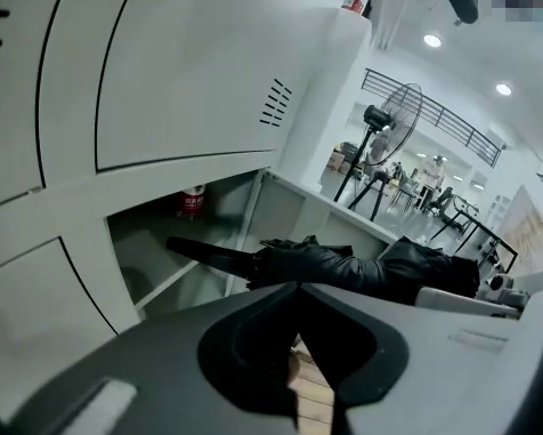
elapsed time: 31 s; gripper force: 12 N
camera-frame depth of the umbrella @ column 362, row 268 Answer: 0.131 m
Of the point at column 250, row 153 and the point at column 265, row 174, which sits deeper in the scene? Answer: the point at column 265, row 174
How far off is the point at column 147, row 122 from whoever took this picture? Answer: 0.088 m
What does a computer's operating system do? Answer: It manages the computer's hardware and lets other programs run on it.
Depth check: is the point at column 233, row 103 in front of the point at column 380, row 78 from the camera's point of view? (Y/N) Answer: Y
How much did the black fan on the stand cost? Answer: The photo can't tell me that.
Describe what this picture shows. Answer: A tilted wrist-camera view shows dark gripper jaws near pale lockers, one compartment open with a red item inside, a long black folded object lying across the middle, and a bright room with a standing fan and tables behind.
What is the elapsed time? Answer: The elapsed time is 31 s.
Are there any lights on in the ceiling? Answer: Yes, there are.
